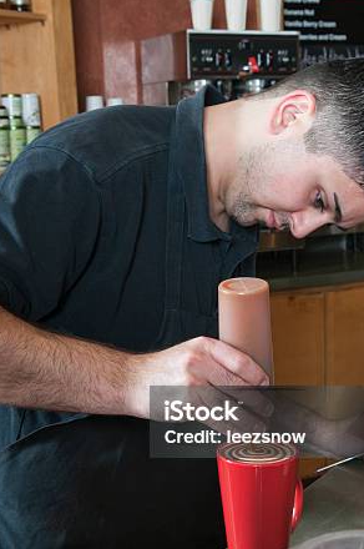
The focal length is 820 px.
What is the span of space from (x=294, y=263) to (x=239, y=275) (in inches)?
71.8

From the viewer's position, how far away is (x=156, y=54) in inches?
119

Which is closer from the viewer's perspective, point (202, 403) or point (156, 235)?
point (202, 403)

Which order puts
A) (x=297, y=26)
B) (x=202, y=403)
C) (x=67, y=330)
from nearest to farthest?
(x=202, y=403), (x=67, y=330), (x=297, y=26)

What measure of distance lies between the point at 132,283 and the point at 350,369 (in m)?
2.08

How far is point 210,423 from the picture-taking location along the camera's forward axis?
1.02m

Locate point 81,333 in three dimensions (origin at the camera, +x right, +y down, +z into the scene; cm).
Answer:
(-14, 9, 119)

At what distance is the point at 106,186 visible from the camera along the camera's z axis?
114cm

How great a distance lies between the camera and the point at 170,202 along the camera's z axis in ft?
4.00

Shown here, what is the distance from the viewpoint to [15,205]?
3.45 feet

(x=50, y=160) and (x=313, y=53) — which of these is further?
(x=313, y=53)

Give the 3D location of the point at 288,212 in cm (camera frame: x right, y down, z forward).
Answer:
(16, -9, 125)

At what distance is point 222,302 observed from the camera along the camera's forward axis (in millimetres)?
915

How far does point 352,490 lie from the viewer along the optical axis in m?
1.17

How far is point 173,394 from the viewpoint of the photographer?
98cm

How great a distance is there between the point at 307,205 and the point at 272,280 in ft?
5.62

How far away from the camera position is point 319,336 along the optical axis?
9.99 ft

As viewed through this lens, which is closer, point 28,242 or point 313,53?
point 28,242

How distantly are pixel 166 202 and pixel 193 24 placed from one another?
1.97 meters

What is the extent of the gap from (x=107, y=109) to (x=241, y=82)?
1.74 metres

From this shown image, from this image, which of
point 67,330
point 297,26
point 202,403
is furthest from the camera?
point 297,26

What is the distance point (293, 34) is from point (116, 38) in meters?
0.65

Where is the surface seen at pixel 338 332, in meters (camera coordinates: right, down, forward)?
(0.59, 0.22, 3.06)
